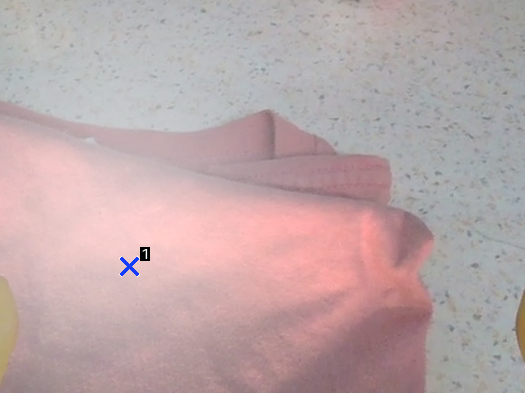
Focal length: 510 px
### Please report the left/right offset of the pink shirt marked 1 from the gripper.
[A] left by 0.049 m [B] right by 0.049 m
[A] left by 0.049 m

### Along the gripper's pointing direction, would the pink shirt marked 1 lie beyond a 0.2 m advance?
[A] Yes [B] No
[B] No

